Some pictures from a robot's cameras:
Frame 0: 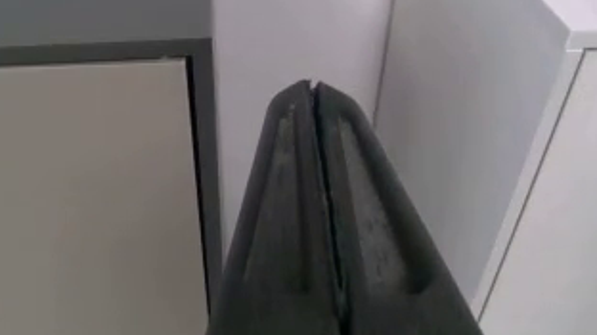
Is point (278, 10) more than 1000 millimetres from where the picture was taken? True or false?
false
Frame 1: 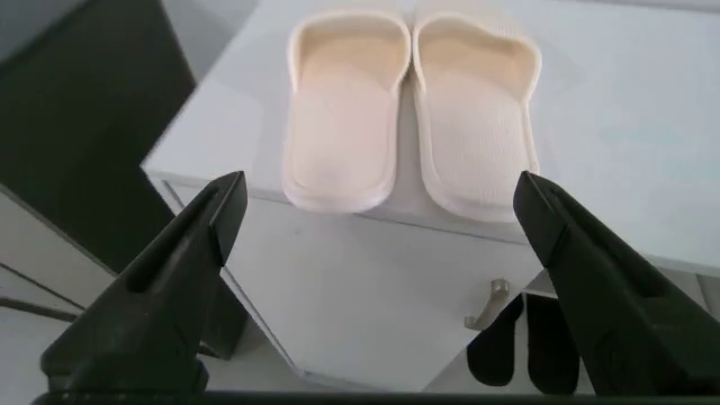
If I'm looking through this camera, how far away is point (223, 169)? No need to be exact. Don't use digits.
three hundred two millimetres
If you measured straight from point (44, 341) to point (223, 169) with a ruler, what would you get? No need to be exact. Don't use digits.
one thousand twenty-six millimetres
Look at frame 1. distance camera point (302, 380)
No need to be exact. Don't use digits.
eight hundred ninety-four millimetres
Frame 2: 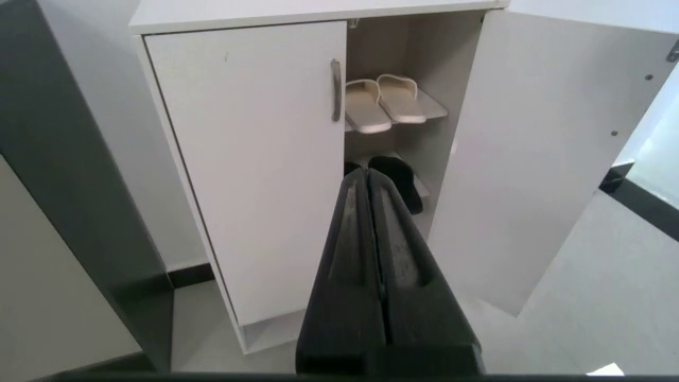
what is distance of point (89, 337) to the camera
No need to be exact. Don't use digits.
six hundred fifty-four millimetres
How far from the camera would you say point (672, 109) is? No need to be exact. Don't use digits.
one thousand two hundred fourteen millimetres
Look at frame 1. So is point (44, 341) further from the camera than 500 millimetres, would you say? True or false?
true
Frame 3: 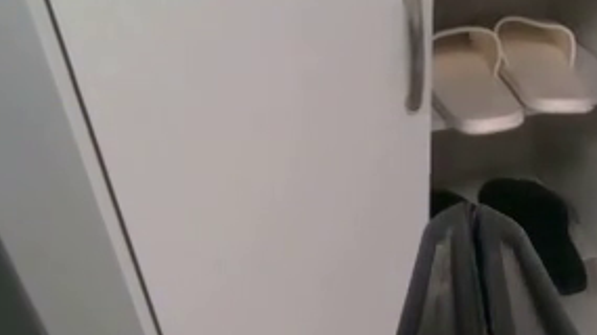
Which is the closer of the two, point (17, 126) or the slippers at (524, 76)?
the slippers at (524, 76)
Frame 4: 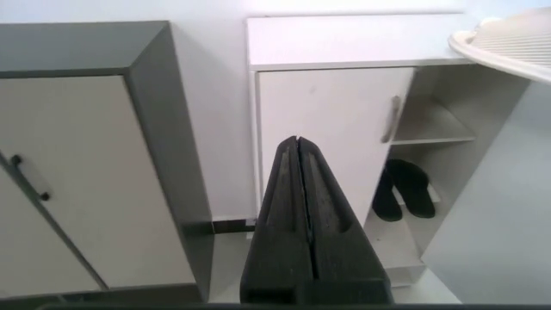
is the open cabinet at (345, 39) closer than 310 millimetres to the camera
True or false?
false
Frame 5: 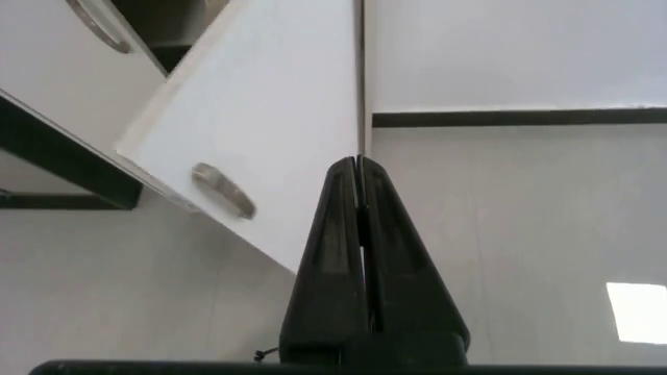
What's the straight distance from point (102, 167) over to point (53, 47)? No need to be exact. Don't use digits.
six hundred fifty-one millimetres
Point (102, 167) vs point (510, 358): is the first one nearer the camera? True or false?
false
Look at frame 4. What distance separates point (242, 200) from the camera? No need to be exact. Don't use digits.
nine hundred fifty-two millimetres
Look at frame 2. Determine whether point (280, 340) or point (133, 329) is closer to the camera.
point (133, 329)
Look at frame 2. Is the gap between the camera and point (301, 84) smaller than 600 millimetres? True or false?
true
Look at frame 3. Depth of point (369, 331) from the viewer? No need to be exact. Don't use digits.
six hundred forty-six millimetres
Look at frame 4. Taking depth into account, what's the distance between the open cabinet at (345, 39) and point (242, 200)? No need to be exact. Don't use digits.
six hundred thirty-two millimetres
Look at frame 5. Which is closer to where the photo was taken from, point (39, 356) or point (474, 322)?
point (474, 322)
